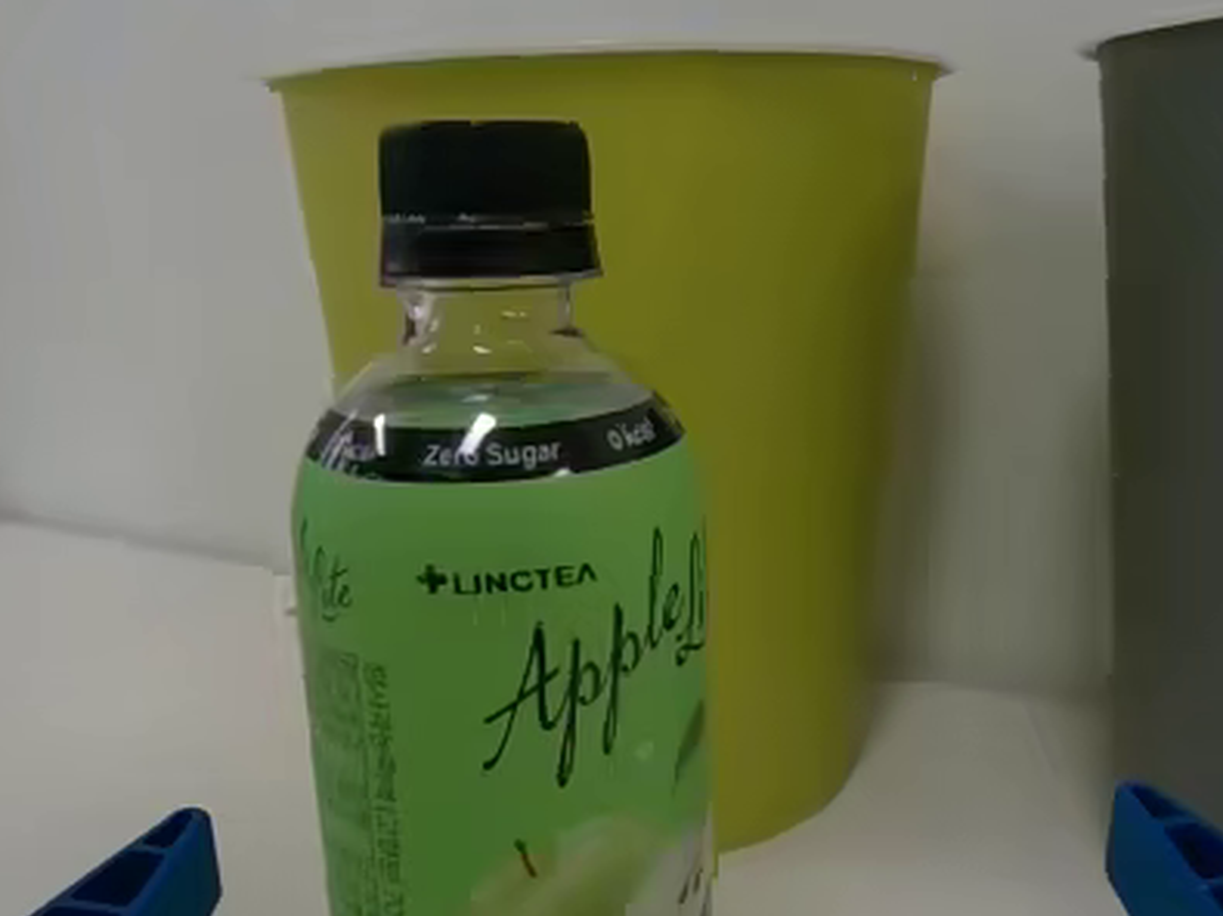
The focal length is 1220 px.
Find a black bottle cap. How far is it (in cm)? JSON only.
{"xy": [438, 199], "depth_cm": 16.3}
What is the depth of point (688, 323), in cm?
30.8
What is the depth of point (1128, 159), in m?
0.277
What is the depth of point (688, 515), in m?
0.176
